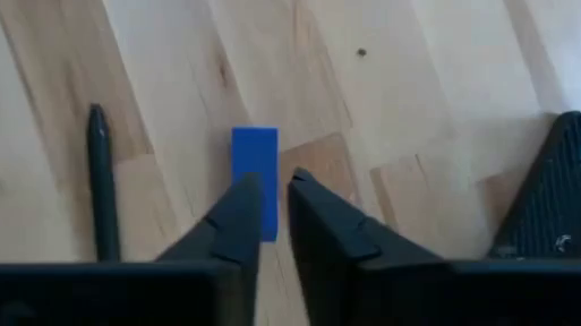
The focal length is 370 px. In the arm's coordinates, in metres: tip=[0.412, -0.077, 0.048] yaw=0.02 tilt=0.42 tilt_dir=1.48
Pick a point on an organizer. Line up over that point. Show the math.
Organizer: at (558, 190)
Where the gripper would land: (260, 172)
Offset right in the picture: about 0.136 m
Offset up in the picture: about -0.009 m
Picture right, in the arm's axes = (cos(yaw), sin(yaw)) = (cos(0.02), sin(0.02)) = (1.000, 0.020)
Picture up, in the arm's axes = (-sin(yaw), cos(yaw)) = (-0.020, 1.000)
Move = offset right * picture right + offset up * picture up = 0.136 * (1.000, 0.020) + (-0.009) * (-0.020, 1.000) = (0.136, -0.006) m
Target = tip + move = (0.412, -0.077) + (0.136, -0.006) = (0.548, -0.083) m
Length of the move = sqrt(0.136^2 + (-0.006)^2) = 0.136 m
Lined up to begin with (within 0.02 m)? 0.136 >= 0.02, so no
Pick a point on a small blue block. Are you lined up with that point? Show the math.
Small blue block: at (256, 152)
Where the gripper would land: (260, 172)
Offset right in the picture: about -0.003 m
Offset up in the picture: about 0.009 m
Picture right, in the arm's axes = (cos(yaw), sin(yaw)) = (cos(0.02), sin(0.02)) = (1.000, 0.020)
Picture up, in the arm's axes = (-sin(yaw), cos(yaw)) = (-0.020, 1.000)
Move = offset right * picture right + offset up * picture up = -0.003 * (1.000, 0.020) + 0.009 * (-0.020, 1.000) = (-0.003, 0.009) m
Target = tip + move = (0.412, -0.077) + (-0.003, 0.009) = (0.409, -0.068) m
Length of the move = sqrt((-0.003)^2 + 0.009^2) = 0.009 m
Lined up (within 0.02 m)? 0.009 < 0.02, so yes
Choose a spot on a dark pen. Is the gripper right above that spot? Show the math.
Dark pen: at (103, 190)
Where the gripper would land: (260, 172)
Offset right in the picture: about -0.067 m
Offset up in the picture: about -0.008 m
Picture right, in the arm's axes = (cos(yaw), sin(yaw)) = (cos(0.02), sin(0.02)) = (1.000, 0.020)
Picture up, in the arm's axes = (-sin(yaw), cos(yaw)) = (-0.020, 1.000)
Move = offset right * picture right + offset up * picture up = -0.067 * (1.000, 0.020) + (-0.008) * (-0.020, 1.000) = (-0.067, -0.009) m
Target = tip + move = (0.412, -0.077) + (-0.067, -0.009) = (0.345, -0.086) m
Length of the move = sqrt((-0.067)^2 + (-0.009)^2) = 0.068 m
Lined up (within 0.02 m)? 0.068 >= 0.02, so no
